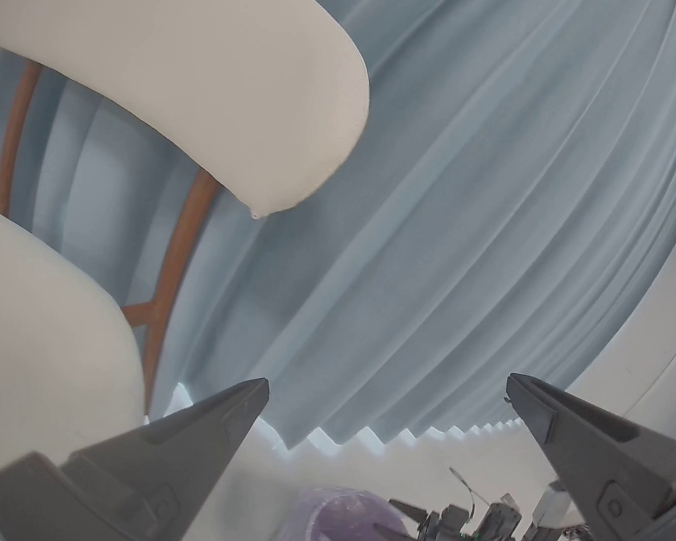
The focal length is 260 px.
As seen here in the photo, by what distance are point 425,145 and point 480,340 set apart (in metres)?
0.595

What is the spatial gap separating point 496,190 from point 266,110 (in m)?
0.392

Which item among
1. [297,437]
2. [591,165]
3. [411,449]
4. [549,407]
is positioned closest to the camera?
[549,407]

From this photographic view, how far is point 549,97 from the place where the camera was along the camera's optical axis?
0.308m

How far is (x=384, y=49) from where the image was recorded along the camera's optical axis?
30.2cm

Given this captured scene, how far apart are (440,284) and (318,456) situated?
2.110 ft

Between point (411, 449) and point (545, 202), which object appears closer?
point (545, 202)

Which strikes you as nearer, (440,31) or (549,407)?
(549,407)

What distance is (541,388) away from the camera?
6.4cm

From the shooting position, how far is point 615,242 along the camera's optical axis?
0.597 metres

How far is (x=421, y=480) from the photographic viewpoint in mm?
768

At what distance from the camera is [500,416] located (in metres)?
1.253

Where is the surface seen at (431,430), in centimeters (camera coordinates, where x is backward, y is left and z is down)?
(-104.1, -40.8, 76.1)

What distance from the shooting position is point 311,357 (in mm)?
574

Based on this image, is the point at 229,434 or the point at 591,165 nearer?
the point at 229,434

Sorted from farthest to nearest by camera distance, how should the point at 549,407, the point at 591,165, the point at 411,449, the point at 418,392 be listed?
1. the point at 411,449
2. the point at 418,392
3. the point at 591,165
4. the point at 549,407

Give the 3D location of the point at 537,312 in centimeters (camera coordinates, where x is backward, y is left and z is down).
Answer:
(-67.9, -64.4, 14.9)

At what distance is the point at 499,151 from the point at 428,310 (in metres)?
0.320

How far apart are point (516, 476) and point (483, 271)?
1422mm

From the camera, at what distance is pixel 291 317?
0.416 metres

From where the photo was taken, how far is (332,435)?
28.37 inches

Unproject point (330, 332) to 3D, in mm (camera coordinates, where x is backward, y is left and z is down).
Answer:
(-548, 17, 132)

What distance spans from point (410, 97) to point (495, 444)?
1.764m
